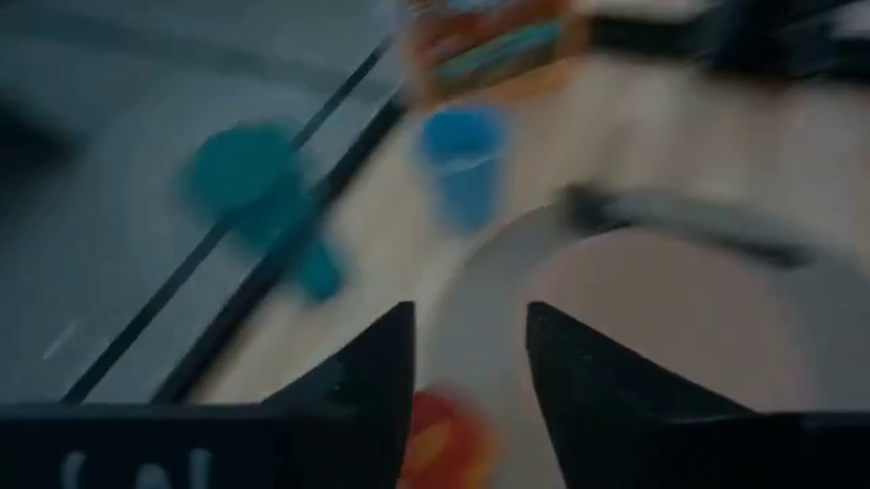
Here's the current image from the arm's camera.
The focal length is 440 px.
Q: How far away is the apple at (442,446) from the hand's fingertips (centimeters)?
A: 17.3
